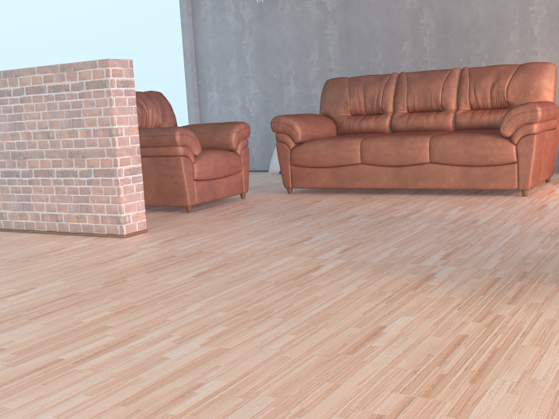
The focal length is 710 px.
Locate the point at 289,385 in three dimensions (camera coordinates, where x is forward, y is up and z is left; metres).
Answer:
(1.86, -0.46, -0.03)

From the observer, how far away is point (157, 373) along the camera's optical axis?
2.02 m

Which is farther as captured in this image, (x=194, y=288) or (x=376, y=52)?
(x=376, y=52)

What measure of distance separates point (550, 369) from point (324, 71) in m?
5.92

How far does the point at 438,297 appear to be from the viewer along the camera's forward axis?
2561mm

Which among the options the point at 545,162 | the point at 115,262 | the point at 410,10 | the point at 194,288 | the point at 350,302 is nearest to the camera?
the point at 350,302

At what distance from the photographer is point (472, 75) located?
5688mm

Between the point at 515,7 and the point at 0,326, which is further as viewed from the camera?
the point at 515,7

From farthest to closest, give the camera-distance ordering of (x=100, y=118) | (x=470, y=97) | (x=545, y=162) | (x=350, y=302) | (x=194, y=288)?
(x=470, y=97), (x=545, y=162), (x=100, y=118), (x=194, y=288), (x=350, y=302)

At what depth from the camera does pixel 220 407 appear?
1754 millimetres

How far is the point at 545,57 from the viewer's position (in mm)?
6263

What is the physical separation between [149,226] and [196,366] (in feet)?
8.82

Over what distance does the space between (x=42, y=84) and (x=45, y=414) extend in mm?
3062

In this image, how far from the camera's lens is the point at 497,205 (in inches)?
181

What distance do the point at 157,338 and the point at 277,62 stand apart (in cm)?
579

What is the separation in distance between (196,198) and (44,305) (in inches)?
94.8

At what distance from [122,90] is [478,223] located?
222 cm

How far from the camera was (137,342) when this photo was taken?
229 cm

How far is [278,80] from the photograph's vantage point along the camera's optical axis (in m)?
7.76

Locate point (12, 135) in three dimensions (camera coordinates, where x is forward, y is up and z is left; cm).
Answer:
(464, 48, 173)

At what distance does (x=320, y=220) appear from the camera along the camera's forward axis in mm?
4445

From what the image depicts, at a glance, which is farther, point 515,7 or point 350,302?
point 515,7

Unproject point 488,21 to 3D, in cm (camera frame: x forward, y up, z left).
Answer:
(648, 175, -195)
